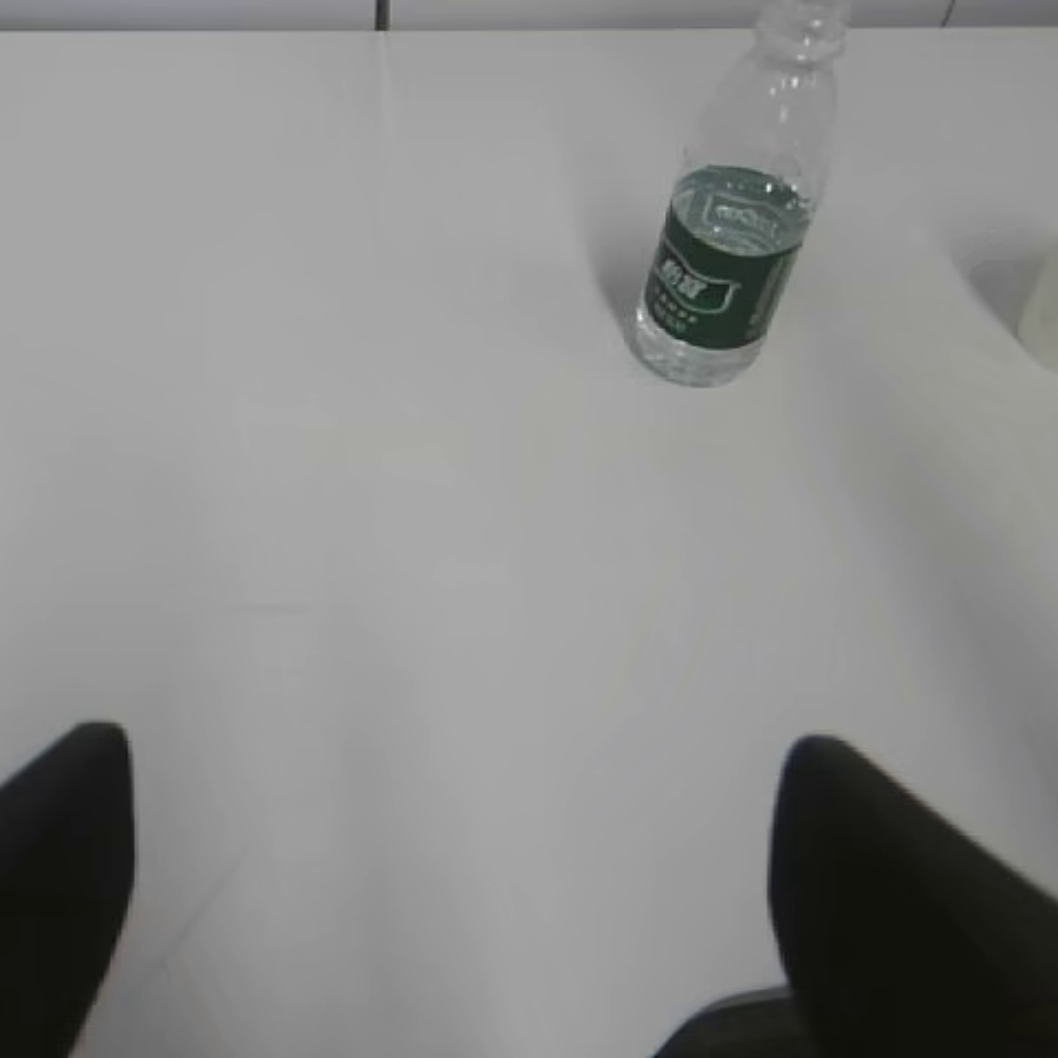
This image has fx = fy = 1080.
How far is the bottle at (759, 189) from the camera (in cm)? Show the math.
Real size: about 5.4 cm
Endpoints: (684, 167), (815, 207)
Size in the image = sqrt((815 - 684)^2 + (207 - 167)^2) = 137 px
Depth = focal length * real size / size in the image = 1080 * 5.4 / 137 = 42.6 cm
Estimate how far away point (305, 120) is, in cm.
62.5
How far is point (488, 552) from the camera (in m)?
0.436
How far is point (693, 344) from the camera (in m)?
0.483
